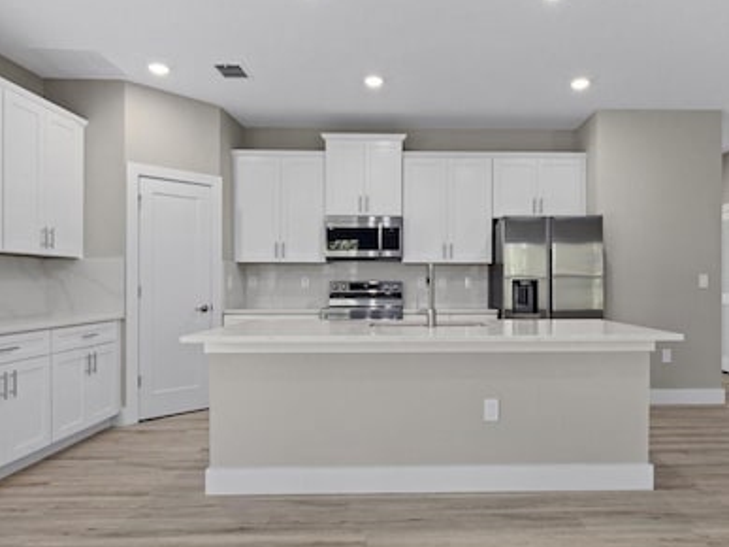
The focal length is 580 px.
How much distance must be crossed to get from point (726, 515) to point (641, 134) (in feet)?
12.1

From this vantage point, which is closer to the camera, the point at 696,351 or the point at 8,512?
the point at 8,512

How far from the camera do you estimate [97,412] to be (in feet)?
14.8

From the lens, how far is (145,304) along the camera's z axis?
505 cm

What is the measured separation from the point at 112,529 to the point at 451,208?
3988 millimetres

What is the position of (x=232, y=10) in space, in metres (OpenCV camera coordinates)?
(-0.77, -1.56, 3.62)

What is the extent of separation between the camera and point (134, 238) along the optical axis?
16.4 ft

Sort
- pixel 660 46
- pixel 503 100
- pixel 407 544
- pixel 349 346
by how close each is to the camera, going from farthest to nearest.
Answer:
pixel 503 100 → pixel 660 46 → pixel 349 346 → pixel 407 544

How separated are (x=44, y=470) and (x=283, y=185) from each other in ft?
10.3

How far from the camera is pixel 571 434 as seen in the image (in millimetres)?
3082

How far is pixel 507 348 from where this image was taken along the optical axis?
3064 millimetres

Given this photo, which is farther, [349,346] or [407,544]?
[349,346]

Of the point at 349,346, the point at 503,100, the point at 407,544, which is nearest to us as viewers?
the point at 407,544

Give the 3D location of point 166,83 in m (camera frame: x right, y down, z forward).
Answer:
(-1.60, -1.54, 5.01)

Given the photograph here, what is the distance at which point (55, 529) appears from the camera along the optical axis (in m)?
2.84

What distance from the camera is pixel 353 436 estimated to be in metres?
3.16

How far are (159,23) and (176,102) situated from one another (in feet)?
4.89

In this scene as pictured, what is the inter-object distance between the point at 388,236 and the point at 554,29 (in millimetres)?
2544

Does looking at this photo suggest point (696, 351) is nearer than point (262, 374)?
No

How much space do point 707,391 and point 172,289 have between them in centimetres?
491

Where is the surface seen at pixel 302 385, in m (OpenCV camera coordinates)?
(-0.33, 0.61, 3.18)

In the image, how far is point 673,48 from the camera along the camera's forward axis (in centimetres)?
385

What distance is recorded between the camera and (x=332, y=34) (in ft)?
12.8
